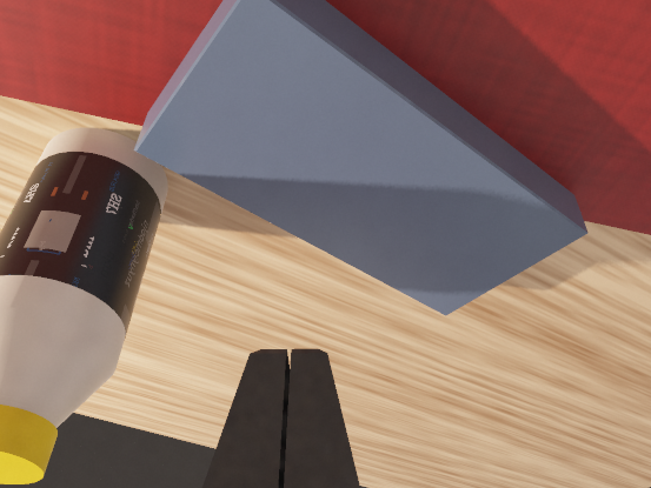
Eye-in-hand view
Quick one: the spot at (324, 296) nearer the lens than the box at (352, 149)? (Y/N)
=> N
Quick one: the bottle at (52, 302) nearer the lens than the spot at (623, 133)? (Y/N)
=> Y
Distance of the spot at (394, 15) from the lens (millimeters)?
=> 195 millimeters
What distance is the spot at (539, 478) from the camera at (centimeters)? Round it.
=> 51 centimeters
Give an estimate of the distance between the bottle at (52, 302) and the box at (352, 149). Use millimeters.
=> 111 millimeters
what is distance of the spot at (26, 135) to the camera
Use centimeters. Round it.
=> 24 centimeters
